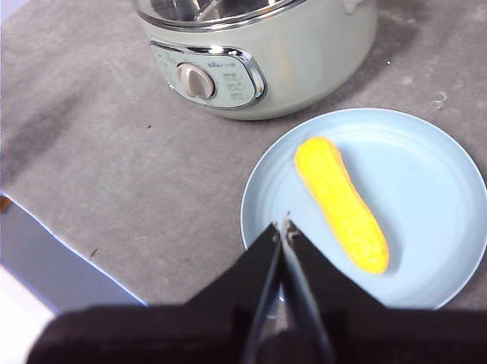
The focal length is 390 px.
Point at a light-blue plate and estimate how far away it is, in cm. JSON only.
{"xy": [431, 184], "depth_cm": 33.8}
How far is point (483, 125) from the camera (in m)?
0.36
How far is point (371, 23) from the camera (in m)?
0.39
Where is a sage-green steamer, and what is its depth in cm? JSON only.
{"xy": [259, 46], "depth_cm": 32.4}
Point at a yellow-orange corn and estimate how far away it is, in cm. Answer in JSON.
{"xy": [342, 204], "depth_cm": 32.2}
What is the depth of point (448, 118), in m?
0.38
